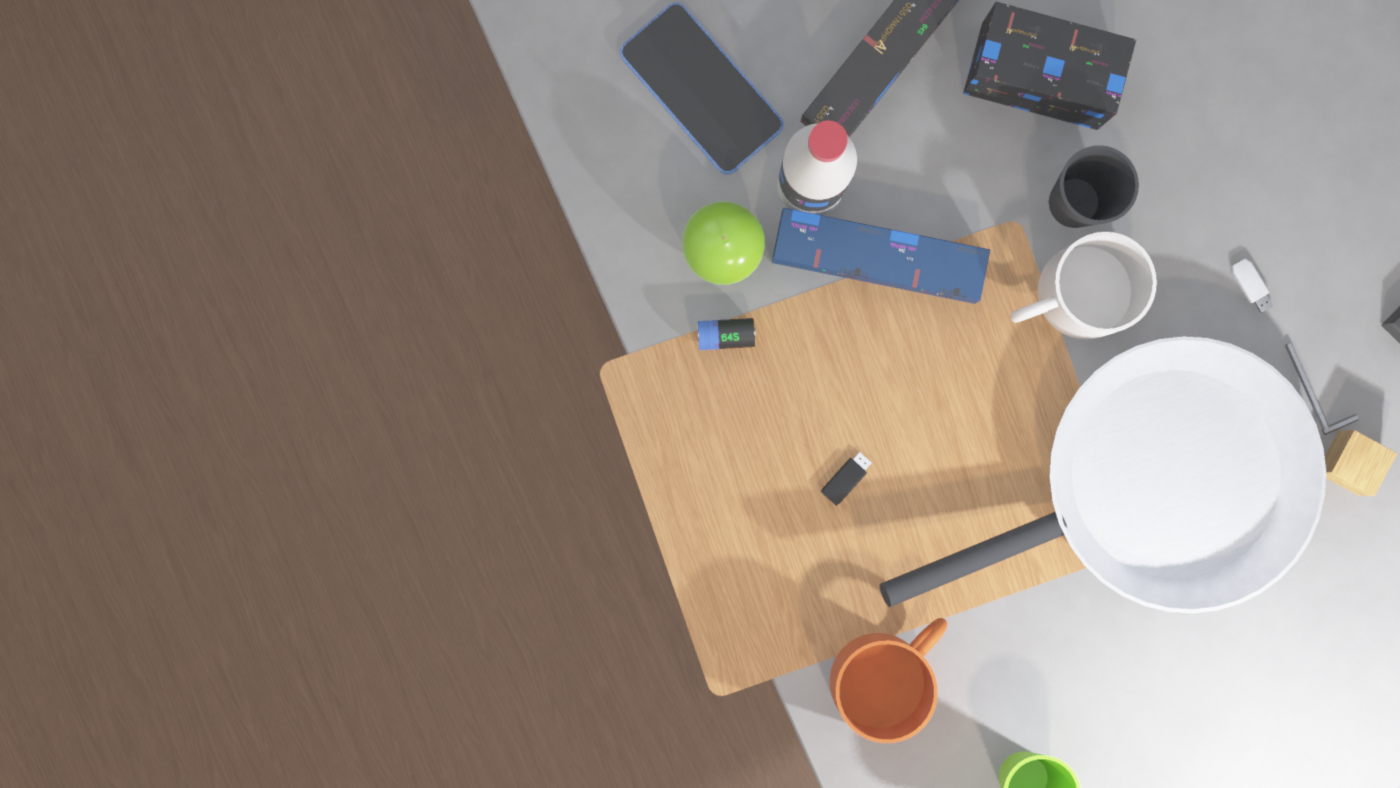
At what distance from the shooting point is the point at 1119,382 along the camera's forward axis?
1.688 m

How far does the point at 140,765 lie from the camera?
97.36 inches

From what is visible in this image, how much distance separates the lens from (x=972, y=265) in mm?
1666

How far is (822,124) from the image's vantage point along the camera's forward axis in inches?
58.06

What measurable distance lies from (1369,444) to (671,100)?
0.683 m

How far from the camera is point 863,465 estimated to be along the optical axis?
1688 mm

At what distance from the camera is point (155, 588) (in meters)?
2.482

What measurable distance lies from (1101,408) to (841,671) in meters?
0.336

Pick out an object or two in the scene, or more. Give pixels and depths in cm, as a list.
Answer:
- box [1049,66]: 162.8 cm
- phone [701,88]: 170.0 cm

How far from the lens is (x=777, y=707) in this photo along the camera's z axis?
2477 millimetres

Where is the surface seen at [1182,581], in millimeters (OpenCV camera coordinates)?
(428, 166, 1683)

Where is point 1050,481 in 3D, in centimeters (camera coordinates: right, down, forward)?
(30.4, 7.6, 164.9)

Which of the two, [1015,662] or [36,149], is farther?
[36,149]

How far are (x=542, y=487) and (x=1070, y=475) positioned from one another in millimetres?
964

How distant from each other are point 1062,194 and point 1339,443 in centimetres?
34.3

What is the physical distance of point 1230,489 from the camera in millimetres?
1690

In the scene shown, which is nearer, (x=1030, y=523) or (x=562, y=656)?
(x=1030, y=523)
